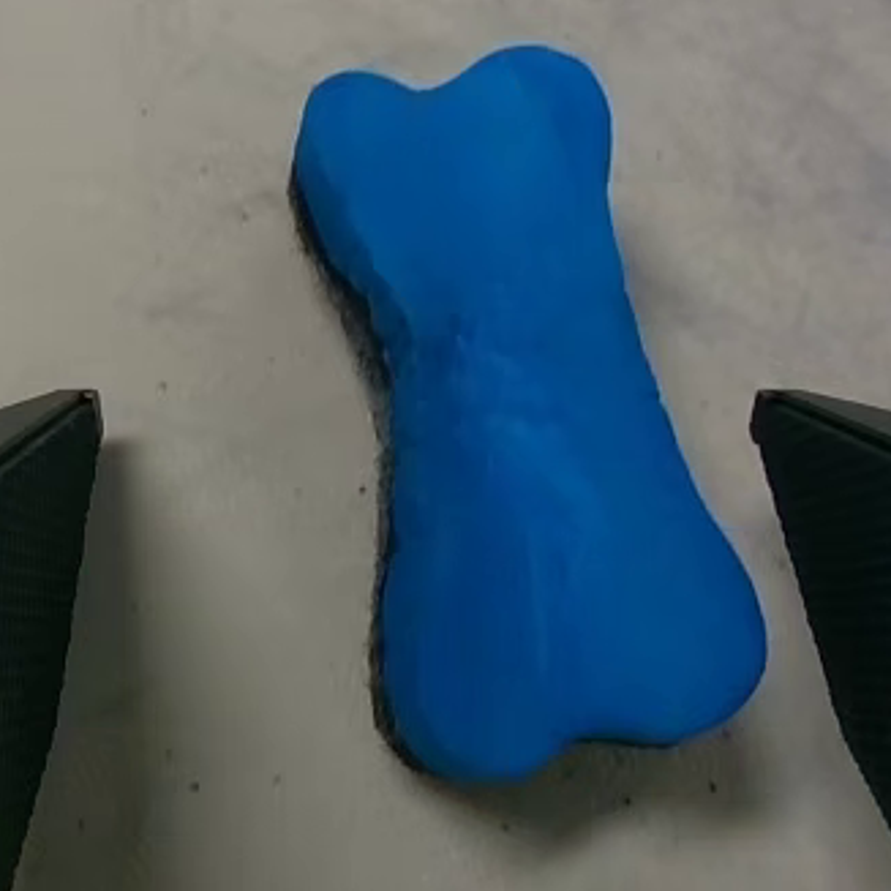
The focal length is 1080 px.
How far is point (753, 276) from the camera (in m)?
0.134
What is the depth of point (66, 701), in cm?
9.9
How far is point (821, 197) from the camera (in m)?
0.141
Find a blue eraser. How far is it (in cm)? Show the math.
Position in the image: (521, 412)
Edges: (471, 67), (583, 739)
Size in the image = sqrt((583 - 471)^2 + (739 - 67)^2) = 681 px
True size ≈ 7.0 cm
Depth = focal length * true size / size in the image = 1080 * 7.0 / 681 = 11.1 cm
